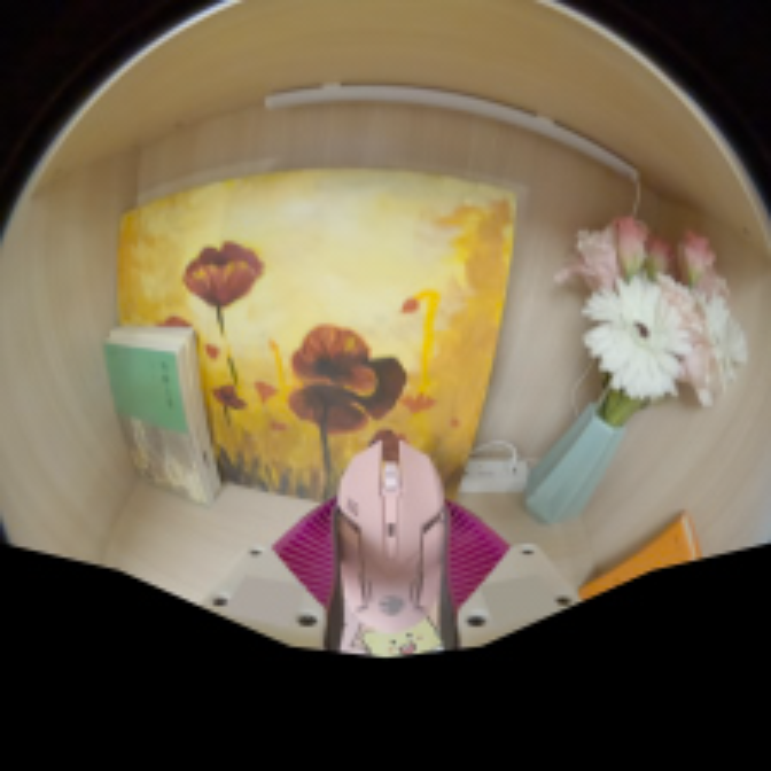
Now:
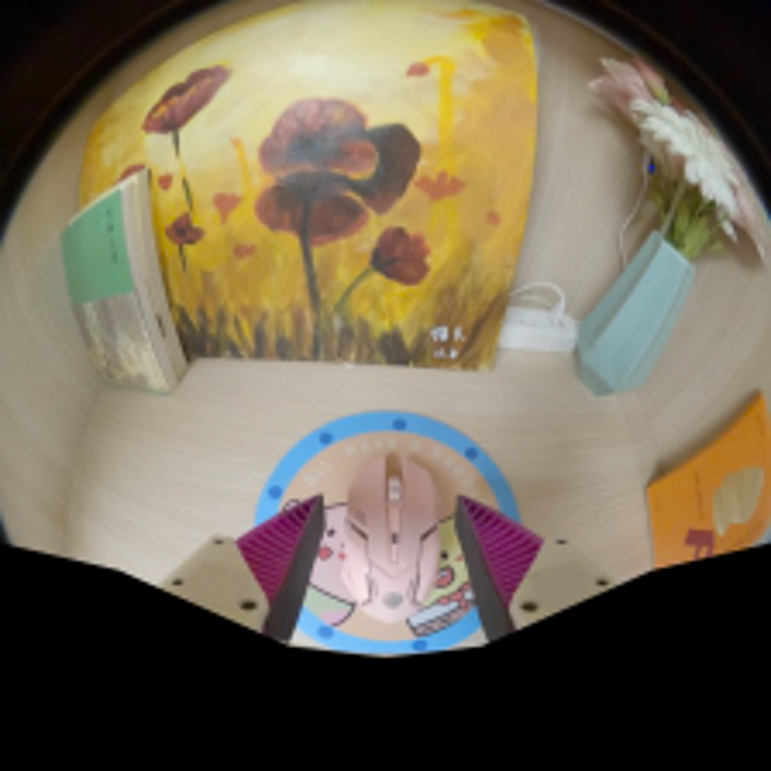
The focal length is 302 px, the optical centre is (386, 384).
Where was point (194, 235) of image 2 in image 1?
[237, 403]
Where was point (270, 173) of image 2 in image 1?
[299, 379]
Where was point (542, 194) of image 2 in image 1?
[503, 376]
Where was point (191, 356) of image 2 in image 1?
[225, 480]
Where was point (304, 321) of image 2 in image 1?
[319, 478]
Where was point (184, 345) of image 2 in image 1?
[221, 473]
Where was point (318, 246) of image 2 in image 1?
[332, 434]
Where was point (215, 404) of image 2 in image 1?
[247, 523]
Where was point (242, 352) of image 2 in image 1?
[269, 488]
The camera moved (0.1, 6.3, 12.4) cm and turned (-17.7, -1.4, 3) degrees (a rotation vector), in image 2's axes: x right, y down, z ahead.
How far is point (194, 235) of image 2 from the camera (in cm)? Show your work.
Match in image 1: (237, 403)
Lens distortion: too large to triangulate
Depth by eye ≈ 20.3 cm
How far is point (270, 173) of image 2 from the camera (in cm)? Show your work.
Match in image 1: (299, 379)
Lens distortion: too large to triangulate
Depth by eye ≈ 17.2 cm
